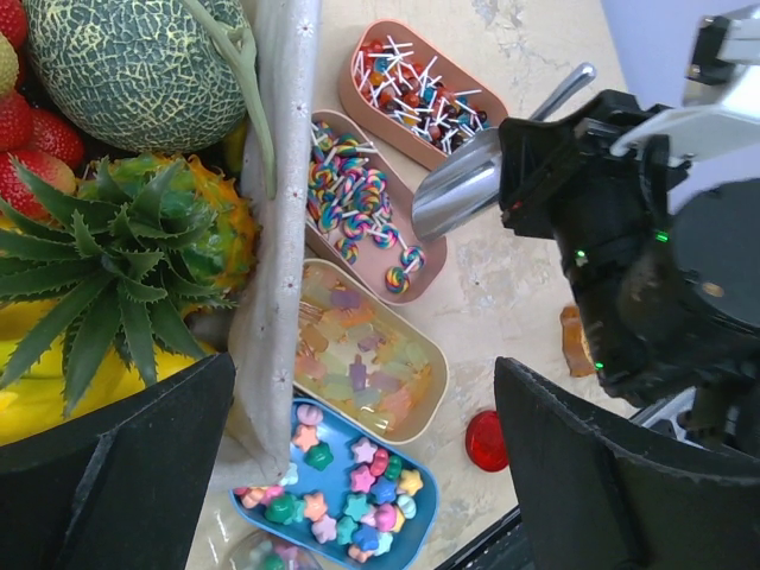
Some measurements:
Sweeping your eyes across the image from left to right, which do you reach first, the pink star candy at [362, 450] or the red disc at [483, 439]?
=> the pink star candy
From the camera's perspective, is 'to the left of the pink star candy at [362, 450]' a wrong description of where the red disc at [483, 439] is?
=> yes
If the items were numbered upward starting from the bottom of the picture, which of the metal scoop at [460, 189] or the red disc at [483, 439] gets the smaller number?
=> the red disc
